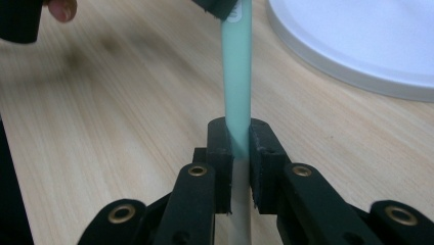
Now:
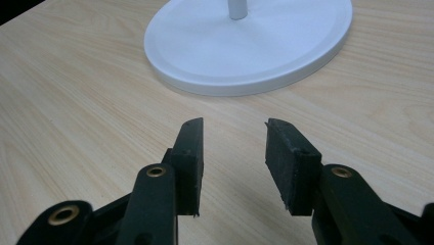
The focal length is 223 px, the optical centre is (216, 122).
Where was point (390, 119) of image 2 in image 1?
out of view
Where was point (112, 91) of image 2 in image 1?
[221, 45]
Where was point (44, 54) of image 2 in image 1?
out of view
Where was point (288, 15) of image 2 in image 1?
out of view
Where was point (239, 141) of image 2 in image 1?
[403, 159]
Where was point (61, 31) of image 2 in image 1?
out of view
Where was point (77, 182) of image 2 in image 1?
[182, 149]
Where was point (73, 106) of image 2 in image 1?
[170, 51]
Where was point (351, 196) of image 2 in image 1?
on the gripper
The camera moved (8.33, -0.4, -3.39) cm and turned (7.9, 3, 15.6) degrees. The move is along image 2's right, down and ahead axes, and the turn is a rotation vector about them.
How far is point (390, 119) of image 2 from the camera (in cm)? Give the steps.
In image 1: out of view, so can't triangulate
Estimated depth ~ 14.3 cm
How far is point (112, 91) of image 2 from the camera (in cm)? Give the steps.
In image 1: (221, 45)
Lens distortion: small
Without the rotation = (221, 45) rotated by (-7.9, -3, -15.6) degrees = (193, 81)
Parallax in x = 193 - 112 = 81 px
Pixels from centre = 193 - 216 = -23 px
Depth = (focal length * move right - pixels from centre * move ahead) / parallax = (223 * 8.33 - (-23) * (-3.39)) / 81 = (1857.59 - 77.97) / 81 = 1779.62 / 81 = 22.0 cm
